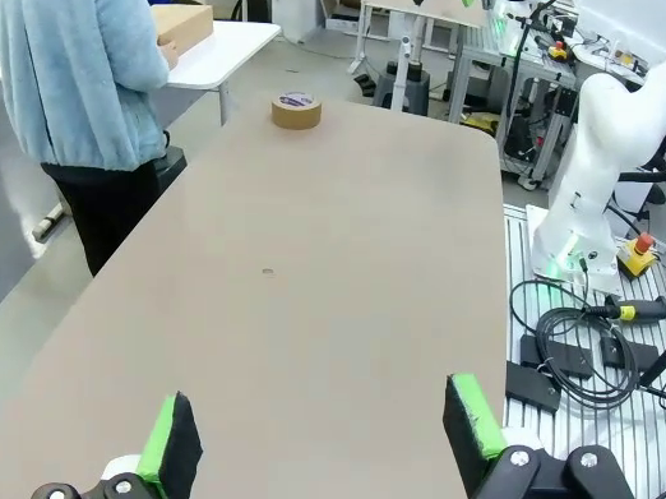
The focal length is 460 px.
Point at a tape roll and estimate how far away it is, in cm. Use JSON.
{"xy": [295, 110], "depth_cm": 90.1}
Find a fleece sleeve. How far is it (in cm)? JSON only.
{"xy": [139, 65], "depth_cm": 82.3}
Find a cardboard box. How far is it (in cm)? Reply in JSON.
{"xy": [184, 26], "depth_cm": 126.0}
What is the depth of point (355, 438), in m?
0.495
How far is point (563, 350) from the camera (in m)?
0.727
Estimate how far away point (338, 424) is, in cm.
50.6
